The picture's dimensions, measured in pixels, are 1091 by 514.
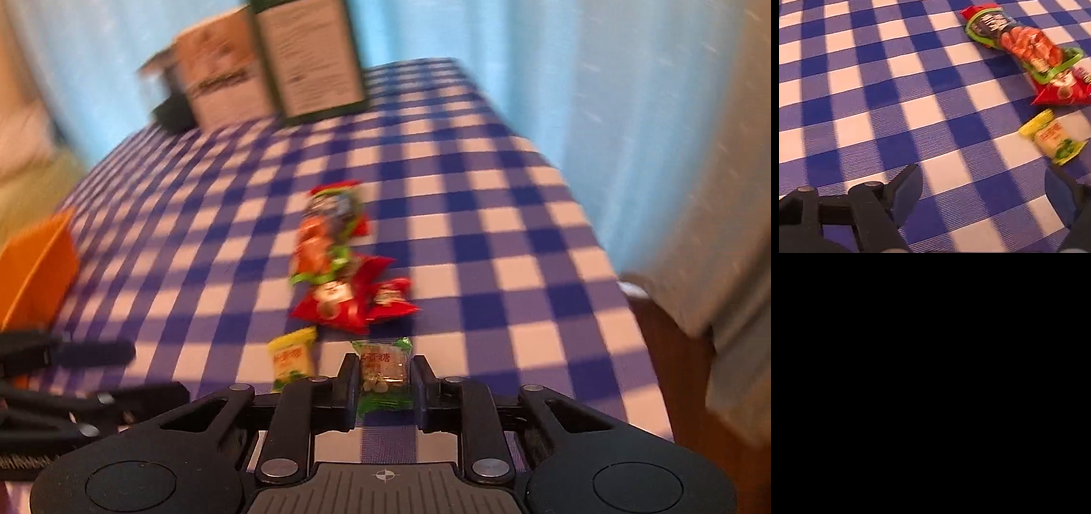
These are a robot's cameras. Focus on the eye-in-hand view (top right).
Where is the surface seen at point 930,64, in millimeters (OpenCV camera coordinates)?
(-5, -57, 276)

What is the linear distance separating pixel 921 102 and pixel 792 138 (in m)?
0.111

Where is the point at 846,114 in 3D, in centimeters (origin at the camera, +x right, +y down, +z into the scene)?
(-7.3, -0.9, 24.2)

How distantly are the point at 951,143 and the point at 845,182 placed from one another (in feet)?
0.273

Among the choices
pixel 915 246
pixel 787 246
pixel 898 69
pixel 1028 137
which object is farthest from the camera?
pixel 898 69

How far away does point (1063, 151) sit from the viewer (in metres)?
0.211

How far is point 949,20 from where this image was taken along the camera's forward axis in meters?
0.316

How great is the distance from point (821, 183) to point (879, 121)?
0.067 meters

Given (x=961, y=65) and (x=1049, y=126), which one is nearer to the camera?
(x=1049, y=126)

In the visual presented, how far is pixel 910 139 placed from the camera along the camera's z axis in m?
0.229

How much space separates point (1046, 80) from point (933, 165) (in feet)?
0.365

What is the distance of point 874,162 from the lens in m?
0.218

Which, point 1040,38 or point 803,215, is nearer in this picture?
point 803,215

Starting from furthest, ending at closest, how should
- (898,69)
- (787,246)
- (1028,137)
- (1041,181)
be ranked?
(898,69)
(1028,137)
(1041,181)
(787,246)

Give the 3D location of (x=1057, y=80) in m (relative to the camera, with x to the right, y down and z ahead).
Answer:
(0.098, -0.036, 0.229)

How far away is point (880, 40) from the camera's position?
293 mm

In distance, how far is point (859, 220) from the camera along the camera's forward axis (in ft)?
0.265

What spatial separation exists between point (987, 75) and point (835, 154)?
147mm

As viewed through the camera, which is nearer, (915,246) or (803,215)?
(803,215)

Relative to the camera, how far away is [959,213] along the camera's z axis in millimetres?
197

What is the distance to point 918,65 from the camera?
274 mm

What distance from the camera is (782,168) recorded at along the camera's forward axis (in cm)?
21.1

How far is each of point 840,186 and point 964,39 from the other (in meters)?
0.186
